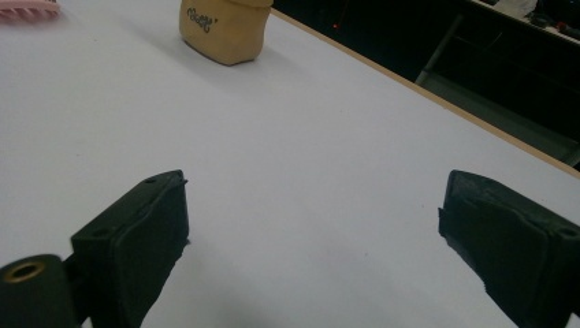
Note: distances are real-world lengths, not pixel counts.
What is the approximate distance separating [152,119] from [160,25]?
6.86 inches

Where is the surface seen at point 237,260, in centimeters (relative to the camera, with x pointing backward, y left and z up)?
(-14.2, 2.5, -4.6)

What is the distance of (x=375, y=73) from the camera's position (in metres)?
0.402

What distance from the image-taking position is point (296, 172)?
7.93 inches

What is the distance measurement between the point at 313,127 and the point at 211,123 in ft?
0.278

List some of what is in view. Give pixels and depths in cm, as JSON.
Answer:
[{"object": "small tan cup", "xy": [225, 26], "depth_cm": 26.4}]

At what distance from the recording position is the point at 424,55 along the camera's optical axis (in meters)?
1.491

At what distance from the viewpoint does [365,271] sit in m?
0.158

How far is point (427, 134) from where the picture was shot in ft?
0.998

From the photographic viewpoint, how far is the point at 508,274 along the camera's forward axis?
70 mm

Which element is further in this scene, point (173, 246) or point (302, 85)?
point (302, 85)

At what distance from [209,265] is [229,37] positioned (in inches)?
8.32

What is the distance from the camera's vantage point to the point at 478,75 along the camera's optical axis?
1480 mm

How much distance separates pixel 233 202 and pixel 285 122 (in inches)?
3.91

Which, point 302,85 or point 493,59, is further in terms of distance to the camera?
point 493,59

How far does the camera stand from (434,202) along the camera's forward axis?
22.0 centimetres

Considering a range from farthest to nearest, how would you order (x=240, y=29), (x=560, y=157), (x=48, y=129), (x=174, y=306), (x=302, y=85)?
(x=560, y=157), (x=302, y=85), (x=240, y=29), (x=48, y=129), (x=174, y=306)

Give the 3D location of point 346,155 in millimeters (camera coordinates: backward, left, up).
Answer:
(-235, -45, 7)
